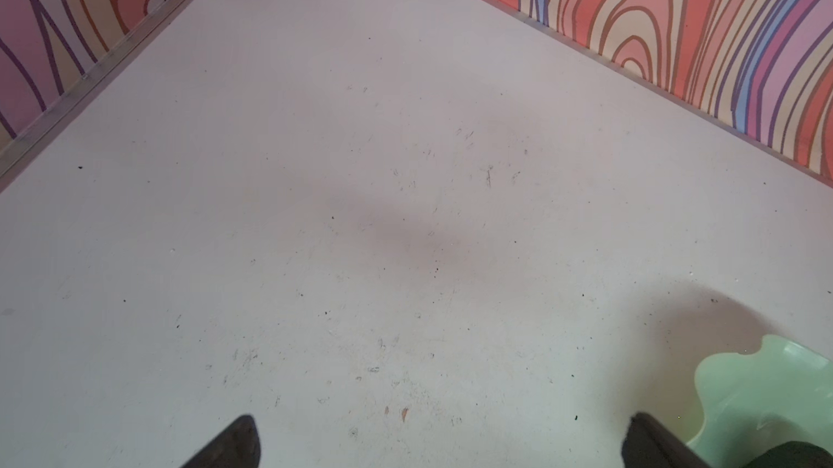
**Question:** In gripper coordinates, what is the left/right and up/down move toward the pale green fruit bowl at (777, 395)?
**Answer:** Move 27.2cm to the right and 15.4cm down.

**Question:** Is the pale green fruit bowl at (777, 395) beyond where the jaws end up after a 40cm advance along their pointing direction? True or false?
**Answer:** false

